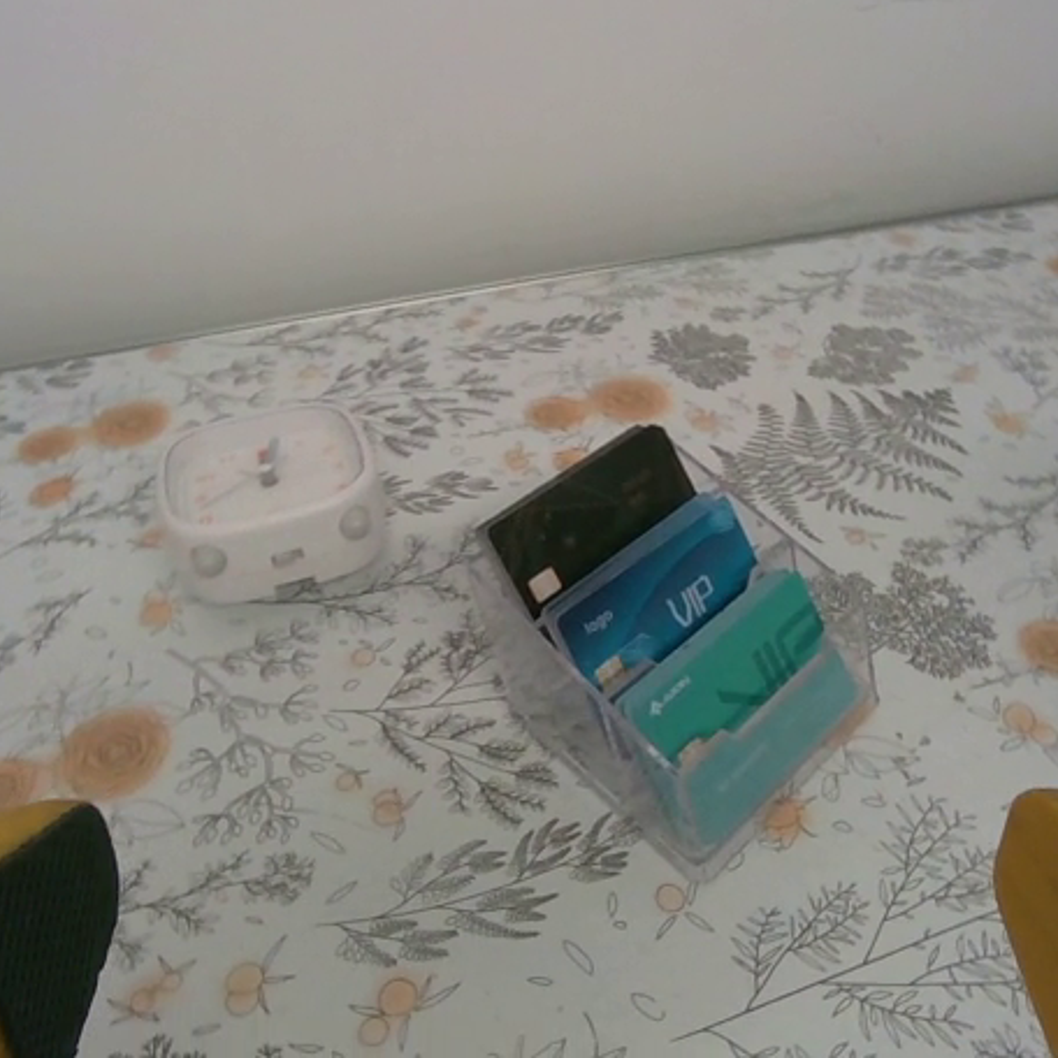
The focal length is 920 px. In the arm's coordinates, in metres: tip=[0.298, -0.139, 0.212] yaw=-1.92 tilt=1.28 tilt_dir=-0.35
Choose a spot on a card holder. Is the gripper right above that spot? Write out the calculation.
Card holder: at (694, 803)
Where the gripper would land: below the picture
Offset right in the picture: about 0.044 m
Offset up in the picture: about 0.102 m
Picture right, in the arm's axes = (cos(yaw), sin(yaw)) = (cos(-1.92), sin(-1.92)) = (-0.342, -0.940)
Picture up, in the arm's axes = (-sin(yaw), cos(yaw)) = (0.940, -0.342)
Move = offset right * picture right + offset up * picture up = 0.044 * (-0.342, -0.940) + 0.102 * (0.940, -0.342) = (0.081, -0.076) m
Goal = tip + move = (0.298, -0.139) + (0.081, -0.076) = (0.379, -0.215) m
Distance to move = sqrt(0.081^2 + (-0.076)^2) = 0.111 m
Lined up (within 0.02 m)? 0.111 >= 0.02, so no
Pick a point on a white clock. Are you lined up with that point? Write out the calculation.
White clock: at (267, 499)
Where the gripper would land: below the picture
Offset right in the picture: about -0.117 m
Offset up in the picture: about 0.240 m
Picture right, in the arm's axes = (cos(yaw), sin(yaw)) = (cos(-1.92), sin(-1.92)) = (-0.342, -0.940)
Picture up, in the arm's axes = (-sin(yaw), cos(yaw)) = (0.940, -0.342)
Move = offset right * picture right + offset up * picture up = -0.117 * (-0.342, -0.940) + 0.240 * (0.940, -0.342) = (0.266, 0.028) m
Goal = tip + move = (0.298, -0.139) + (0.266, 0.028) = (0.564, -0.111) m
Distance to move = sqrt(0.266^2 + 0.028^2) = 0.267 m
Lined up (within 0.02 m)? 0.267 >= 0.02, so no
